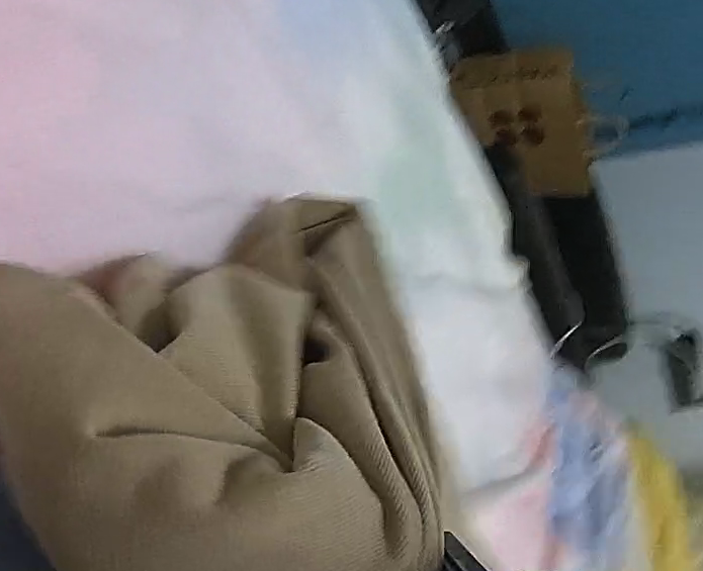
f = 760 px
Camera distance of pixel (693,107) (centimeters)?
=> The distance between the lens and pixel (693,107) is 187.0 centimeters.
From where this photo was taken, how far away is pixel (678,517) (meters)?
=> The estimated depth of pixel (678,517) from the camera is 1.184 meters.
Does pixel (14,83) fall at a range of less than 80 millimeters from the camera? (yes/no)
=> no
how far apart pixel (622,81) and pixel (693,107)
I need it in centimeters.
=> A straight line from pixel (622,81) to pixel (693,107) would be 24.3 centimeters long.
